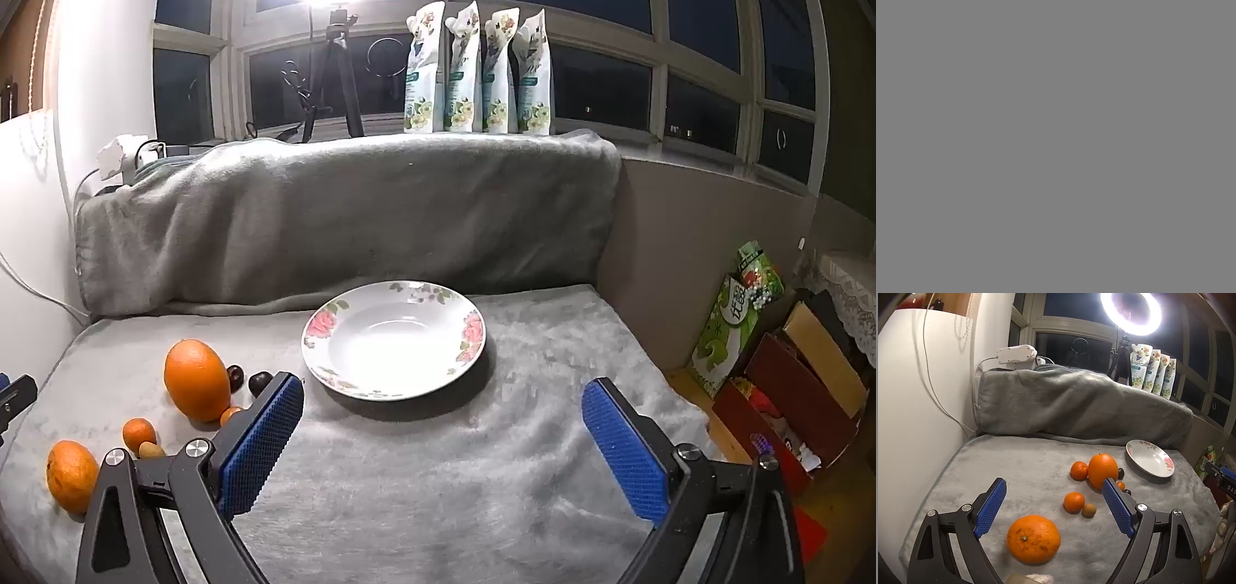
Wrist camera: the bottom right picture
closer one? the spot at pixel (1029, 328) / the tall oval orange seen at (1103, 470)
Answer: The tall oval orange seen at (1103, 470)
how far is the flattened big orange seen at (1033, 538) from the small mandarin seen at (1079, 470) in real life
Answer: ~17 cm
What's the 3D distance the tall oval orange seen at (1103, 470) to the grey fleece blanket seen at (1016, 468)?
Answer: ~19 cm
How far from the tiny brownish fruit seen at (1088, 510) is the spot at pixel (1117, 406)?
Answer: ~29 cm
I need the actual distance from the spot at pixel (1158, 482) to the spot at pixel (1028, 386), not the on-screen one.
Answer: ~44 cm
